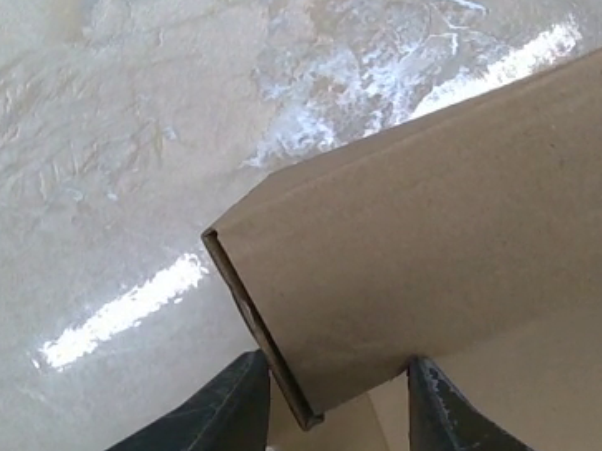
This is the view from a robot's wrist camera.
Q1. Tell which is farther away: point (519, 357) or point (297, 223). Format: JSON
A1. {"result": "point (519, 357)"}

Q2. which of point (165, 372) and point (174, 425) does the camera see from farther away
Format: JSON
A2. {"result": "point (165, 372)"}

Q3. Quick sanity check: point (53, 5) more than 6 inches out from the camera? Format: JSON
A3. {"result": true}

